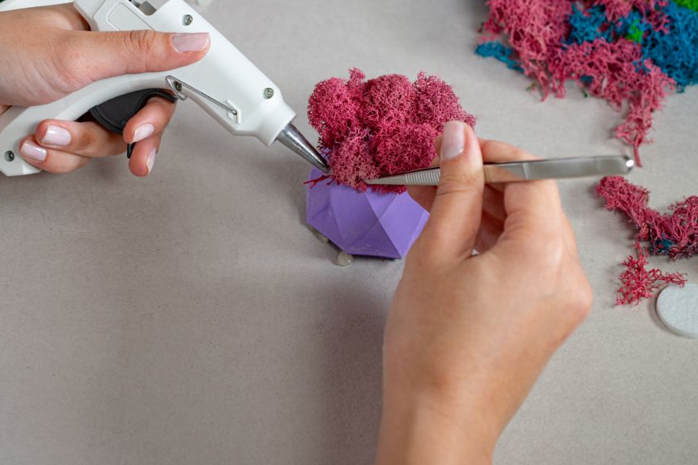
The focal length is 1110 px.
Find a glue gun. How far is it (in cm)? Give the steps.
Position in the image: (129, 92)
Endpoints: (8, 109), (279, 92)
Apparent span = sqrt((279 - 8)^2 + (109 - 92)^2) = 272 px
Real span ≈ 12.3 cm
Depth = focal length * real span / apparent span = 1110 * 12.3 / 272 = 50.2 cm
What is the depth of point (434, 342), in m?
0.423
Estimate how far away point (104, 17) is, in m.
0.507
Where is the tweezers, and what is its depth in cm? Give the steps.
Position in the image: (521, 171)
Endpoints: (367, 182), (634, 163)
Apparent span = sqrt((634 - 367)^2 + (182 - 163)^2) = 268 px
Real span ≈ 10.1 cm
Depth = focal length * real span / apparent span = 1110 * 10.1 / 268 = 41.8 cm
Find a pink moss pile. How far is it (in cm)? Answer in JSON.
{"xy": [553, 37], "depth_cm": 61.4}
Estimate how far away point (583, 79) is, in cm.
61.0
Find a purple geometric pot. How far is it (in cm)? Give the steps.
Position in the image: (364, 219)
Endpoints: (305, 203), (418, 233)
Apparent span = sqrt((418 - 305)^2 + (233 - 203)^2) = 117 px
Real span ≈ 5.5 cm
Depth = focal length * real span / apparent span = 1110 * 5.5 / 117 = 52.2 cm
